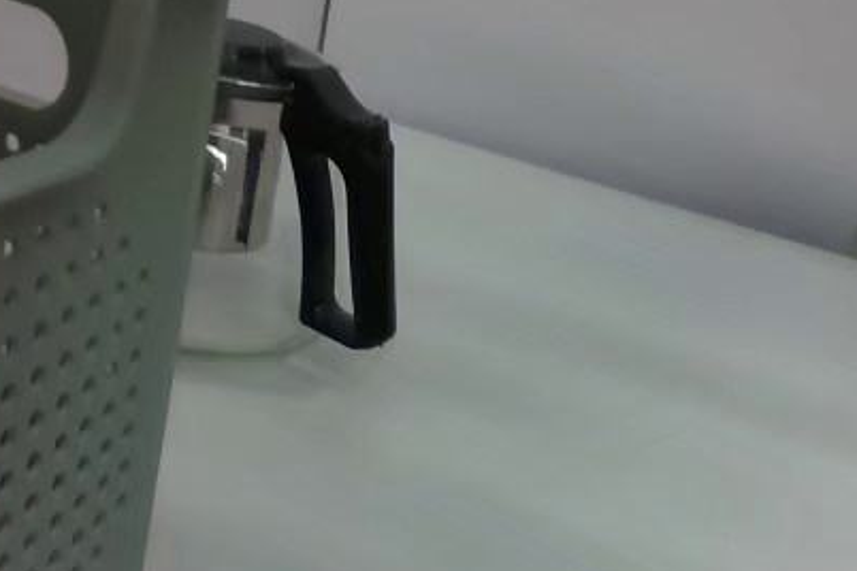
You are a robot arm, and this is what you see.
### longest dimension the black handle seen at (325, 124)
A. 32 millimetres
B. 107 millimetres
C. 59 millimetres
B

